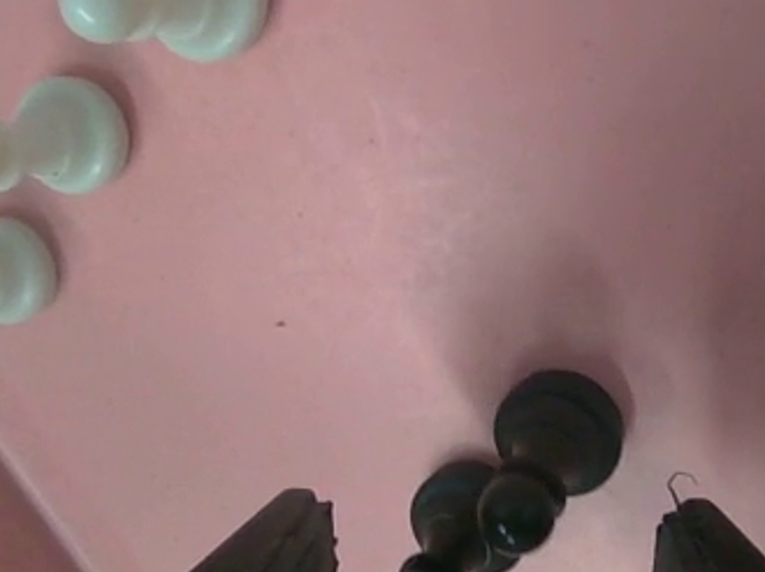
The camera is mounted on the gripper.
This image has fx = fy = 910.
Length of the straight line joining the black pawn @ (x=562, y=431) and the pink tray @ (x=752, y=56)? In centimetres, please. Round it. Don't use digits.
five centimetres
